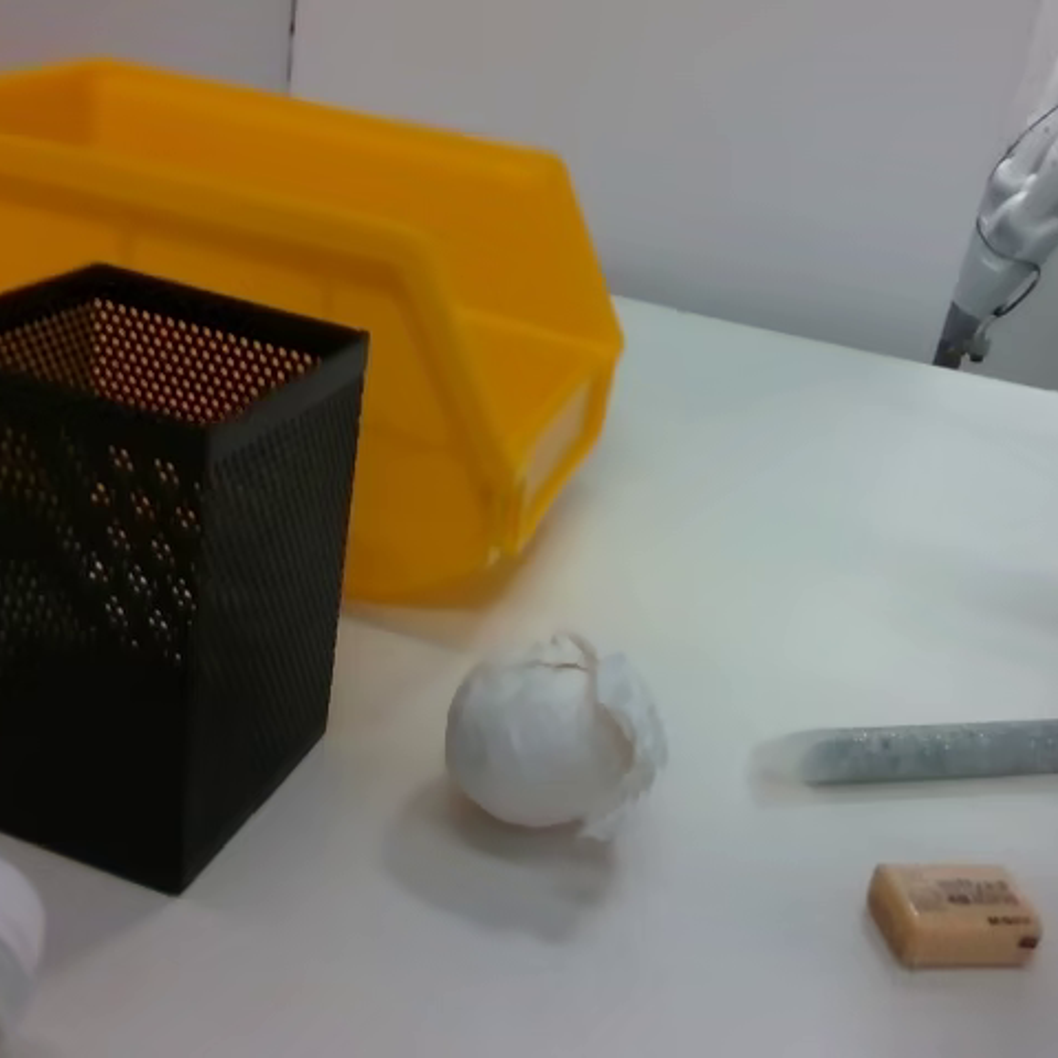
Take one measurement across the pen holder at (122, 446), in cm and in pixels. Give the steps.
Real span ~ 13.2 cm
Opposite edges: (69, 854), (131, 273)
Span in pixels = sqrt((131 - 69)**2 + (854 - 273)**2) = 584 px
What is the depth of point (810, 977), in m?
0.295
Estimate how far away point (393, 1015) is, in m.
0.268
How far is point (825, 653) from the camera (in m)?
0.428
